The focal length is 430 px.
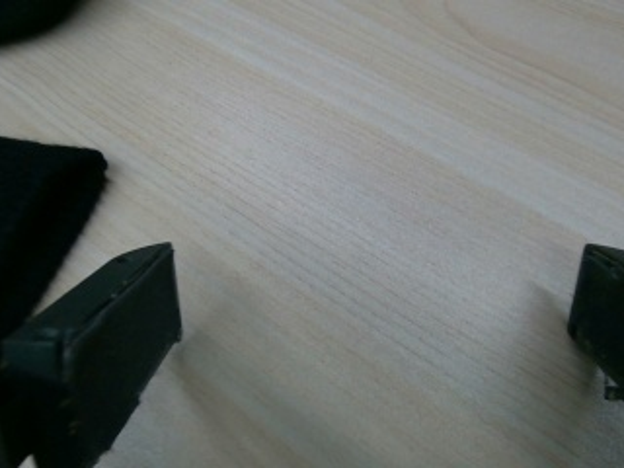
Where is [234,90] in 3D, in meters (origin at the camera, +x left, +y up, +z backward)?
(0.024, 0.046, -0.136)

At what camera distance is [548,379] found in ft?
0.302

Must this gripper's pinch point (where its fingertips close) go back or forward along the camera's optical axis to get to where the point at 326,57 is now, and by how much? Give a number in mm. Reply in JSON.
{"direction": "forward", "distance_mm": 28}

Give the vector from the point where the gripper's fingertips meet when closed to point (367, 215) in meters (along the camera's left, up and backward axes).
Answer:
(0.000, 0.011, -0.002)

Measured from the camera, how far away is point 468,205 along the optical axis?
0.112 m

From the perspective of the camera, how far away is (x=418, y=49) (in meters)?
0.138

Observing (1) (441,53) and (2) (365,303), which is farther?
(1) (441,53)

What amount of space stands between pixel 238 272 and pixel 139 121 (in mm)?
61

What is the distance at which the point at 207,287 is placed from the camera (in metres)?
0.109

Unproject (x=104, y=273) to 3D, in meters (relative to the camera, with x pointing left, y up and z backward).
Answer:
(0.035, -0.007, -0.074)

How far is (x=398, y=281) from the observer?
0.344ft

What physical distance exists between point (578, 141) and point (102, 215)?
137 millimetres

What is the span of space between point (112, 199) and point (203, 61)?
2.21 inches

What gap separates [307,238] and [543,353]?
6.3 centimetres

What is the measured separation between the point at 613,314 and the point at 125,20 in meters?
0.172

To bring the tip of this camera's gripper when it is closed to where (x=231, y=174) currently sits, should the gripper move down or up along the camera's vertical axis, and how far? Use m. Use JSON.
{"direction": "up", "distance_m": 0.023}

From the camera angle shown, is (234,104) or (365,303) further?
(234,104)

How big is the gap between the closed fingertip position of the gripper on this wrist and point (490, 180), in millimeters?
41

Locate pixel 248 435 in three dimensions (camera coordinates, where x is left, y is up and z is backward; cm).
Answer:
(1.4, -4.4, -9.3)

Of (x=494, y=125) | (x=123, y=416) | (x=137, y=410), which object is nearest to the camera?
(x=123, y=416)

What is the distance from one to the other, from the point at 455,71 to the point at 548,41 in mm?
35

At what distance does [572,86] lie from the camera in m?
0.126

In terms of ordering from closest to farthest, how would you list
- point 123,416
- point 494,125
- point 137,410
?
point 123,416 → point 137,410 → point 494,125

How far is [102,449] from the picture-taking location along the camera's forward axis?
0.065 metres

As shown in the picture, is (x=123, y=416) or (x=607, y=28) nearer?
(x=123, y=416)

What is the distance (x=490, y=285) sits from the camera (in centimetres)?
10.2

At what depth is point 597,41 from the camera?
0.438ft
